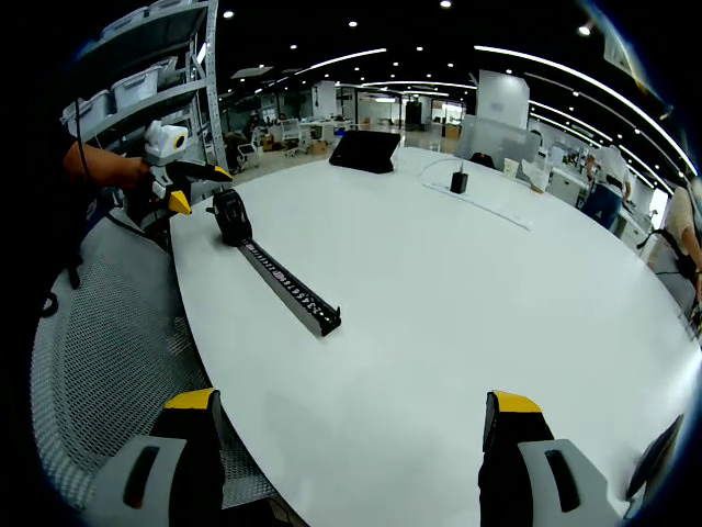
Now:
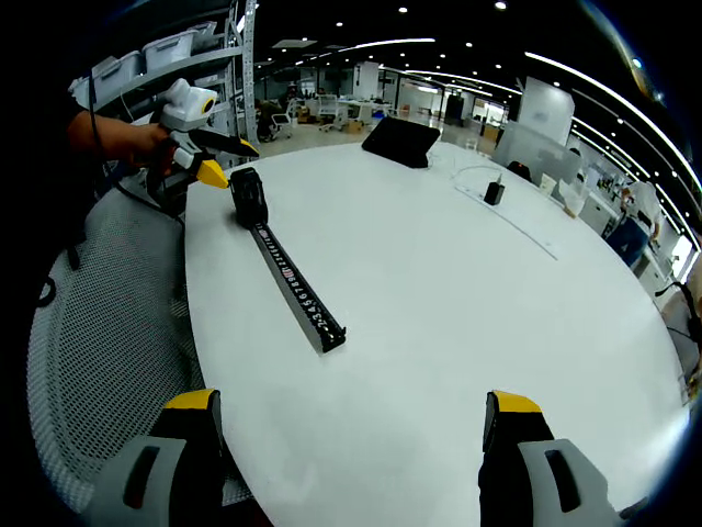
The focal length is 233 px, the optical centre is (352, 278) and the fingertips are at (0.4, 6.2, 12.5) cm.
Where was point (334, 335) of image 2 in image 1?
[330, 318]
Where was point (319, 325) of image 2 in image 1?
[315, 312]
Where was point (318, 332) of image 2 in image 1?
[315, 317]
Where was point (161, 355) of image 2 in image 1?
[164, 361]
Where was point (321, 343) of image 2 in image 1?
[320, 326]
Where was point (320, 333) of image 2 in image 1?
[317, 318]
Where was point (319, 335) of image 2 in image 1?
[317, 320]
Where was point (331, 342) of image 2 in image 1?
[329, 324]
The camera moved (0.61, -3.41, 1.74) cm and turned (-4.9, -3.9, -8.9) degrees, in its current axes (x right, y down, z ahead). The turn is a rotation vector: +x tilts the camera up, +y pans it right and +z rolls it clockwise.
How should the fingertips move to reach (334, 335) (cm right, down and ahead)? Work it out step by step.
Match in image 1: (330, 318)
Lens distortion: small
Without the rotation = (330, 318) rotated by (4.9, 3.9, 8.9) degrees = (342, 295)
Parallax in y = 295 - 335 = -40 px
Pixels from centre = 295 - 278 = 17 px
Depth = (focal length * move down - pixels from centre * move ahead) / parallax = (233 * (-3.41) - 17 * 1.74) / (-40) = (-794.53 - 29.58) / (-40) = -824.11 / (-40) = 20.6 cm
Right of the camera = (x - centre x) * depth / focal length = (334 - 352) * 20.6 / 233 = -1.6 cm
Down from the camera = (y - centre y) * depth / focal length = (335 - 278) * 20.6 / 233 = 5.0 cm
From the fingertips = (right, down, depth) - fingertips = (-1.6, 5.0, 20.6) - (0.4, 6.2, 12.5) = (-2.0, -1.2, 8.1) cm
Between the fingers? no
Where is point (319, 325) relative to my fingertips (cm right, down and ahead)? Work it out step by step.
Match in image 1: (315, 312)
Lens distortion: small
Without the rotation = (315, 312) rotated by (4.9, 3.9, 8.9) degrees = (328, 287)
Parallax in y = 287 - 325 = -38 px
Pixels from centre = 287 - 278 = 9 px
Depth = (focal length * move down - pixels from centre * move ahead) / parallax = (233 * (-3.41) - 9 * 1.74) / (-38) = (-794.53 - 15.66) / (-38) = -810.19 / (-38) = 21.3 cm
Right of the camera = (x - centre x) * depth / focal length = (319 - 352) * 21.3 / 233 = -3.0 cm
Down from the camera = (y - centre y) * depth / focal length = (325 - 278) * 21.3 / 233 = 4.3 cm
From the fingertips = (right, down, depth) - fingertips = (-3.0, 4.3, 21.3) - (0.4, 6.2, 12.5) = (-3.4, -1.9, 8.8) cm
Between the fingers? no
